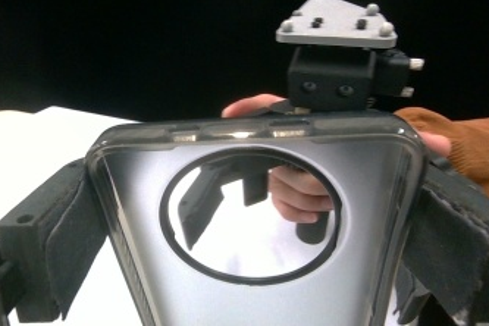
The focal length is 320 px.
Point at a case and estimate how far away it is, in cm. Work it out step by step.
Pixel: (153, 160)
Endpoints: (111, 231), (407, 216)
Size in the image = sqrt((407 - 111)^2 + (231 - 216)^2) = 296 px
True size ≈ 7.4 cm
Distance from the camera = focal length * true size / size in the image = 320 * 7.4 / 296 = 8.0 cm
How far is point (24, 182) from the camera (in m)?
0.34
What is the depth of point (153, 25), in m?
1.16
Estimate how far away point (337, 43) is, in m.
0.16
